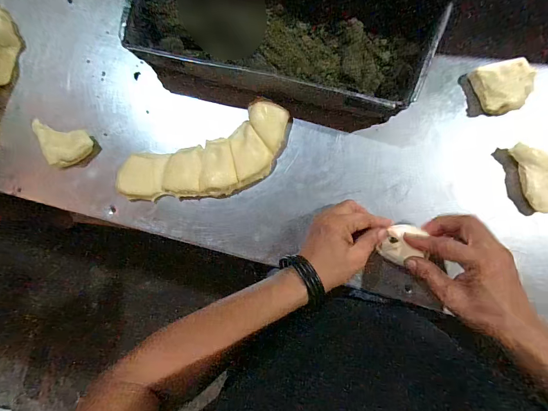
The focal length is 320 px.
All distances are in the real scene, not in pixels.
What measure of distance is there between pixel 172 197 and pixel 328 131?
0.227m

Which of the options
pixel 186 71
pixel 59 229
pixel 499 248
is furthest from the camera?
pixel 186 71

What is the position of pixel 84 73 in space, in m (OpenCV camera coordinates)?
(-0.269, -0.186, 0.442)

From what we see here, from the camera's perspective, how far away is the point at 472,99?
1.341 feet

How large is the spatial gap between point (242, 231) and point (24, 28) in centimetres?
43.4

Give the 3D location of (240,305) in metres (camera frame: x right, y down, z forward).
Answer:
(-0.036, 0.103, 0.329)

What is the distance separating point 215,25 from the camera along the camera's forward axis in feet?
1.384

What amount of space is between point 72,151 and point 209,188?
202 millimetres

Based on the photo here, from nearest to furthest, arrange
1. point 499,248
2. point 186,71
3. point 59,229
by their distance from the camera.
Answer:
1. point 499,248
2. point 59,229
3. point 186,71

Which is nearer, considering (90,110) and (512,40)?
(512,40)

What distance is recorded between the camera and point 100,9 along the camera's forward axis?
455mm

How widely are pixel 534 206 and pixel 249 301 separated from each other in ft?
1.120

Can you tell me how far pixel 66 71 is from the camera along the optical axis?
1.455ft

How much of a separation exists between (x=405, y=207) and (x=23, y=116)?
0.532 m

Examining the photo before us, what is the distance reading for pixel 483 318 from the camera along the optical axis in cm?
30.8

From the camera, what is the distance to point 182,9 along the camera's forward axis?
15.63 inches

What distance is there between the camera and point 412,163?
421 millimetres

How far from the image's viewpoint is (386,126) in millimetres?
419

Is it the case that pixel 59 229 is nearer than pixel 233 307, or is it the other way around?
pixel 233 307

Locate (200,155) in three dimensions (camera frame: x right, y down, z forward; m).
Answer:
(-0.098, -0.065, 0.422)

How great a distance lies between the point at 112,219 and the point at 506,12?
0.544 m

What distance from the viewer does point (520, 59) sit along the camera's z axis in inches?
15.31

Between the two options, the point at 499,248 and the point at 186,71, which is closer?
the point at 499,248
